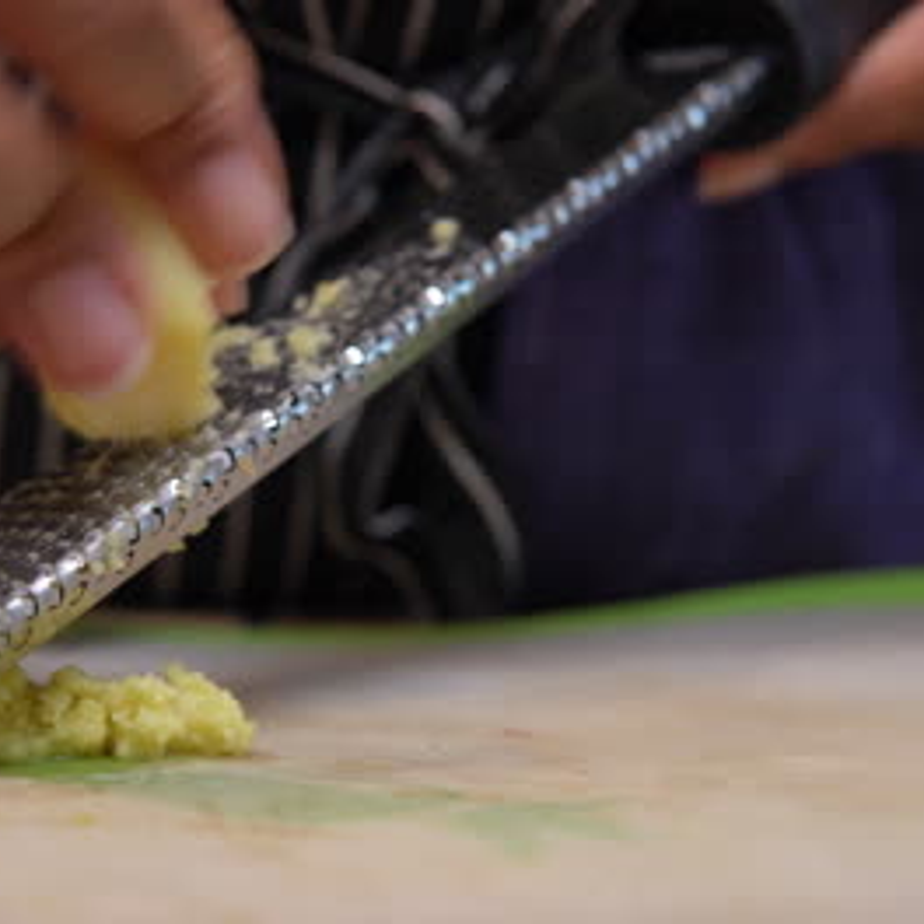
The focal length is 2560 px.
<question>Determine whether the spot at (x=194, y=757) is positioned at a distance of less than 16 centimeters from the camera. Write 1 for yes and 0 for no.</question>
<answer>0</answer>
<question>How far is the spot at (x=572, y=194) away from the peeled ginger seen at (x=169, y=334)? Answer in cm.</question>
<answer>8.6 centimeters</answer>
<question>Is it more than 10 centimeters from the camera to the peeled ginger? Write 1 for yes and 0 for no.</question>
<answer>1</answer>
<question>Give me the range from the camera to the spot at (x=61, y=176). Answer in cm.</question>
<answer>31.0 centimeters</answer>
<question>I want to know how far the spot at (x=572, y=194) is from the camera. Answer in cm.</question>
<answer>38.7 centimeters</answer>
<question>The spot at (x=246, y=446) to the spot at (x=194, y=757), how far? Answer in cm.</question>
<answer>4.2 centimeters</answer>
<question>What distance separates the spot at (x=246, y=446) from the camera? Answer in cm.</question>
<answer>34.4 centimeters</answer>
